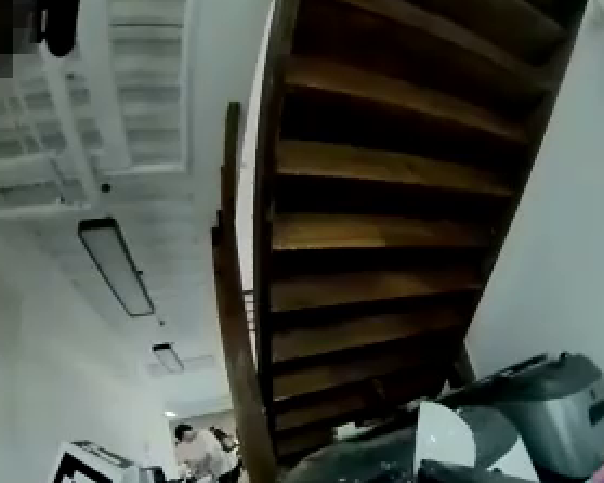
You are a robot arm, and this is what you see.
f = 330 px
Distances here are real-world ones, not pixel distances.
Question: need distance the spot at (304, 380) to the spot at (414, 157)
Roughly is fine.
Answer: Looks like 48 in.

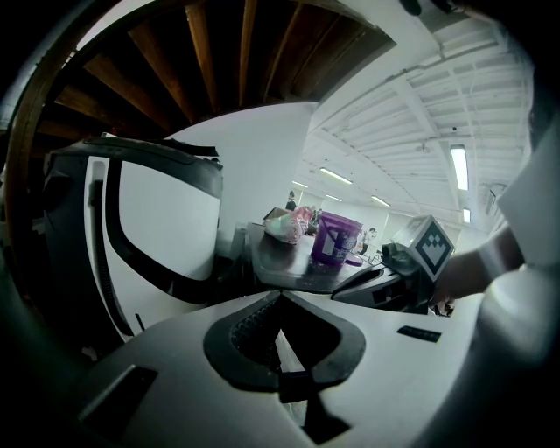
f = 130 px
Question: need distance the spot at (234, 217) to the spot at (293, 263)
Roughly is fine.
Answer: Looks like 55 in.

